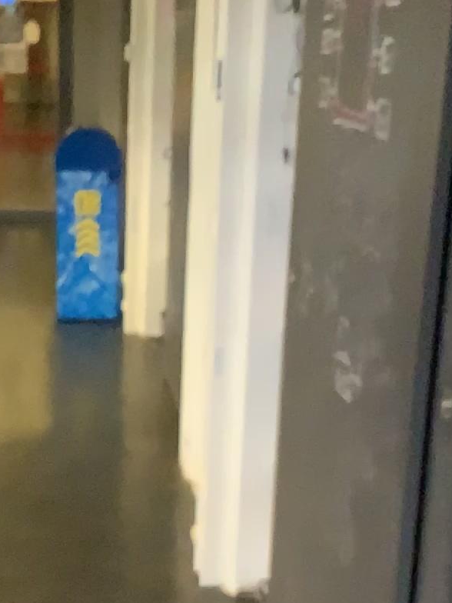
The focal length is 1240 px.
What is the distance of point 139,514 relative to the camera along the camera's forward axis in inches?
166

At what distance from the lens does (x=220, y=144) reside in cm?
342

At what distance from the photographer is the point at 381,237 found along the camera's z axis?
2150 millimetres

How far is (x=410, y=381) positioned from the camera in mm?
2016

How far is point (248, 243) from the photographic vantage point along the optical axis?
331 centimetres

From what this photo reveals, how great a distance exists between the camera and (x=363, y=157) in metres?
2.30
